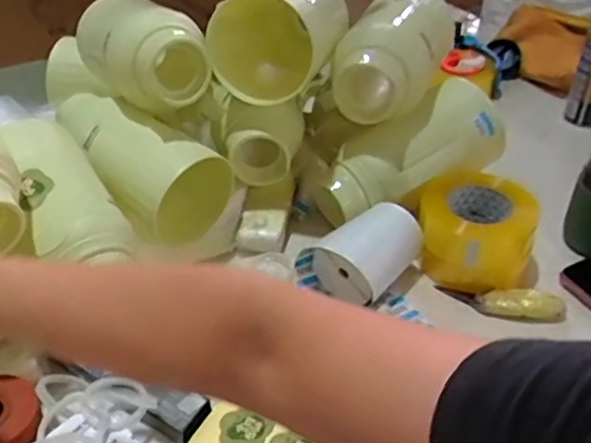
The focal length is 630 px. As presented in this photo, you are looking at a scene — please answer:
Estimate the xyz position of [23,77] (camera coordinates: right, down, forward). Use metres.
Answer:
(-0.628, -0.334, 1.437)

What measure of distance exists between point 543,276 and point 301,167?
13.90 inches

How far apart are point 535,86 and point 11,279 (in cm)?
96.5

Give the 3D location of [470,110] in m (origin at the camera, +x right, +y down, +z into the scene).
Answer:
(0.226, -0.144, 0.831)

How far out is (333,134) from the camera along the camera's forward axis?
956 mm

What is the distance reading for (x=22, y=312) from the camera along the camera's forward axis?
1.330 feet

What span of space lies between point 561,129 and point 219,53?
1.845 ft

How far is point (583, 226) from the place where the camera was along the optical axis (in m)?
0.79

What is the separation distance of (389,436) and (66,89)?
0.80 metres

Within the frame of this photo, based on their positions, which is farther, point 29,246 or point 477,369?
point 29,246

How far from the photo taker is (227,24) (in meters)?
0.82

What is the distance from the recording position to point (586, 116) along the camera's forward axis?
106.1cm

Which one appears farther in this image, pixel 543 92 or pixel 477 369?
pixel 543 92

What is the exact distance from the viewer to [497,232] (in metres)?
0.74

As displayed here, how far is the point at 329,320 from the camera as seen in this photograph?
371 millimetres

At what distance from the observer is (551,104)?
3.588 ft

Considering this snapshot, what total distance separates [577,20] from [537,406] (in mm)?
1046

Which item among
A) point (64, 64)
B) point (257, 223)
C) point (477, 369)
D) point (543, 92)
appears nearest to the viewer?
point (477, 369)

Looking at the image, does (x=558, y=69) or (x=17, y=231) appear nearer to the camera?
(x=17, y=231)

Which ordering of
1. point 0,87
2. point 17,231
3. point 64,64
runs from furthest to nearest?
point 0,87, point 64,64, point 17,231

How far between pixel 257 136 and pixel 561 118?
562mm

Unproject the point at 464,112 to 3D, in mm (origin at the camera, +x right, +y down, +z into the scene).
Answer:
(217, -140, 826)

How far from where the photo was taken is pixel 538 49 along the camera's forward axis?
112.4 centimetres
